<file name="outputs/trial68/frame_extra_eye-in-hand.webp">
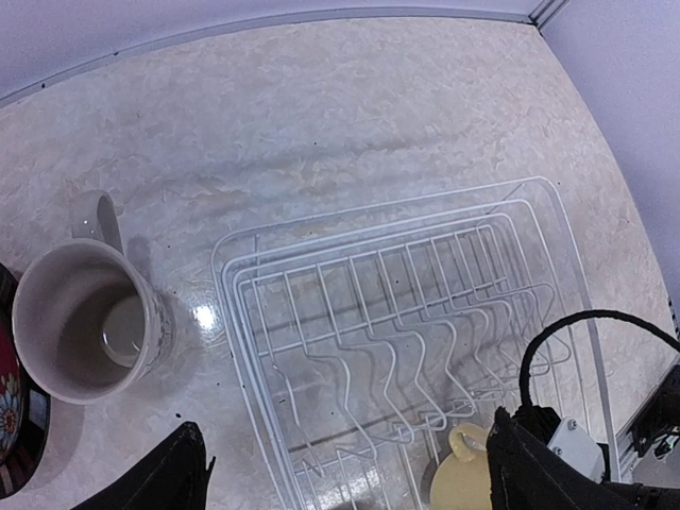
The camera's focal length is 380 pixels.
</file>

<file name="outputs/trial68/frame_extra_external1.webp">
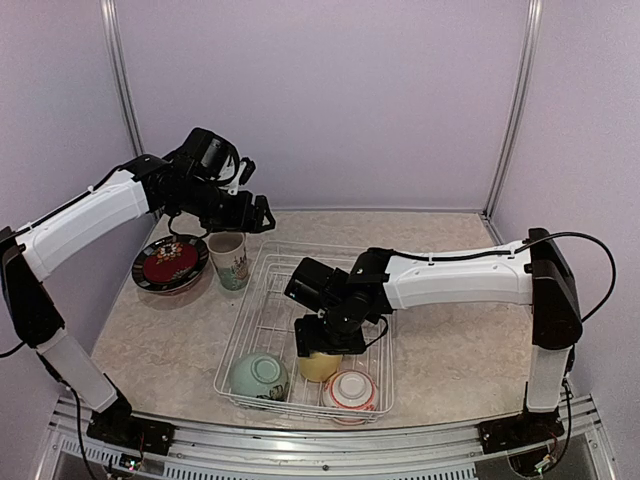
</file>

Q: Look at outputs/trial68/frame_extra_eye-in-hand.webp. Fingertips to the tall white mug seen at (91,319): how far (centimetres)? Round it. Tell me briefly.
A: Straight-line range from the fingertips to the tall white mug seen at (91,319): 27 centimeters.
